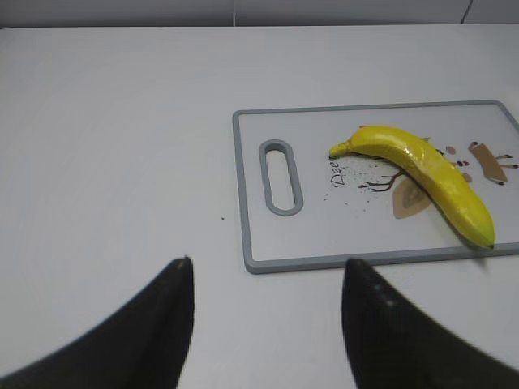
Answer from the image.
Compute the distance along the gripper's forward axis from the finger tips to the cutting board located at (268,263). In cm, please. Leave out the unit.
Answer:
22.7
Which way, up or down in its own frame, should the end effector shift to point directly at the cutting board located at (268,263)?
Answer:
down
